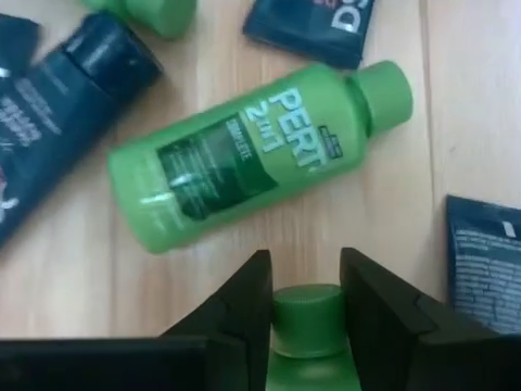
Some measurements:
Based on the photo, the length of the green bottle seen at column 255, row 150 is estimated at 0.098 meters.
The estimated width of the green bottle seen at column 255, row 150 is 0.034 meters.
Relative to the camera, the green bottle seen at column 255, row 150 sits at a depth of 0.107 meters.
